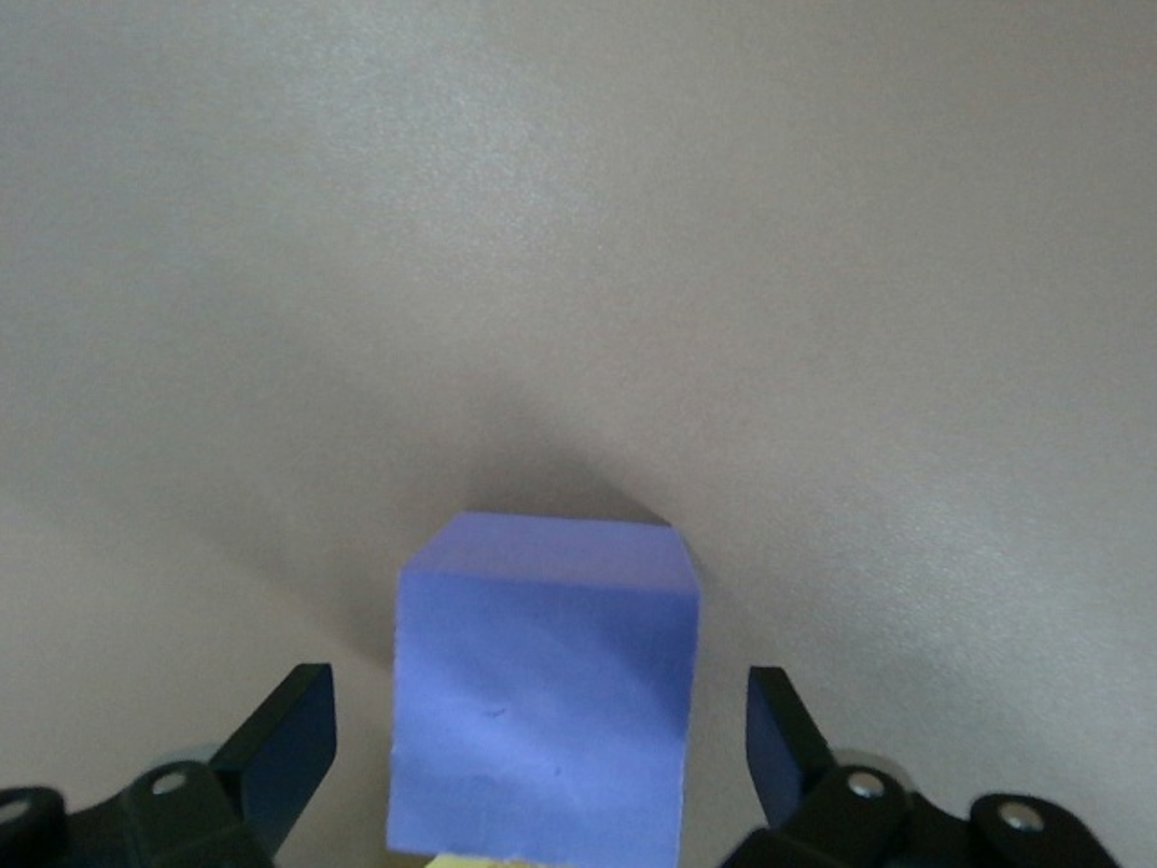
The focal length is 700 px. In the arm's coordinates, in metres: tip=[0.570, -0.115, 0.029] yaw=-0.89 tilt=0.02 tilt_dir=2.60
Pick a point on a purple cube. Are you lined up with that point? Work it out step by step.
Purple cube: at (545, 715)
Where the gripper would land: (540, 706)
Gap right in the image ≈ 0.003 m
Gap up in the image ≈ 0.010 m
Image right, in the arm's axes = (cos(yaw), sin(yaw)) = (cos(-0.89), sin(-0.89)) = (0.629, -0.777)
Image up, in the arm's axes = (-sin(yaw), cos(yaw)) = (0.777, 0.629)
Move = gap right · image right + gap up · image up = 0.003 · (0.629, -0.777) + 0.010 · (0.777, 0.629) = (0.010, 0.004) m
New position = tip + move = (0.570, -0.115) + (0.010, 0.004) = (0.580, -0.111) m
Length of the move = √(0.010² + 0.004²) = 0.011 m
Lined up (within 0.02 m)? 0.011 < 0.02, so yes
